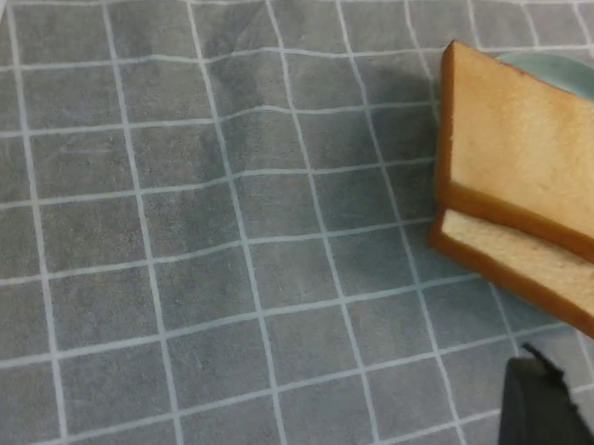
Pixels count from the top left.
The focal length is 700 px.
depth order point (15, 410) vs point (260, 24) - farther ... point (260, 24)
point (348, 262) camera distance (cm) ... 39.0
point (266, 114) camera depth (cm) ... 39.8
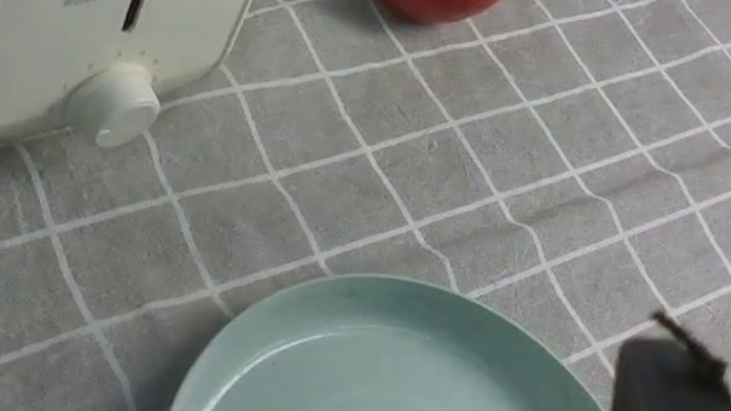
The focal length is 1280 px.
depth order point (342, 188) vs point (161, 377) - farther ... point (342, 188)
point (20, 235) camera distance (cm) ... 44.8
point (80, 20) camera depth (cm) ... 40.0
